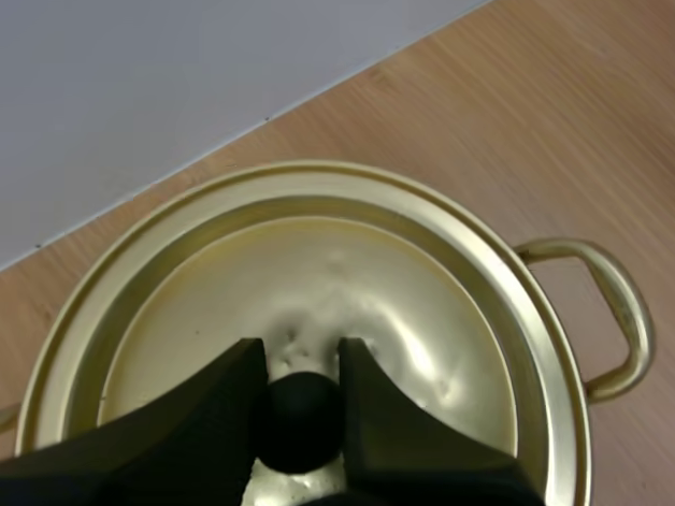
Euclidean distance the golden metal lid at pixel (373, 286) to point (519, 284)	4.7cm
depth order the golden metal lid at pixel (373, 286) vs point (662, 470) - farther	point (662, 470)
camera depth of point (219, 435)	8.9cm
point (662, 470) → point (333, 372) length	17.9cm
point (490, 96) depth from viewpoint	25.5cm
